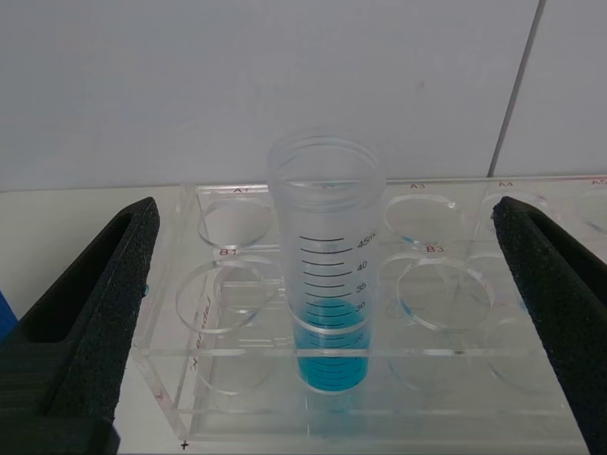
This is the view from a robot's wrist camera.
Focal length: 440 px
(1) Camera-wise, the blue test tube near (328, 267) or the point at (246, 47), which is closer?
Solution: the blue test tube near (328, 267)
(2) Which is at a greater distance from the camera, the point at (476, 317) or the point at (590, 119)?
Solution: the point at (590, 119)
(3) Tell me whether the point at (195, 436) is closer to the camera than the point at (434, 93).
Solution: yes
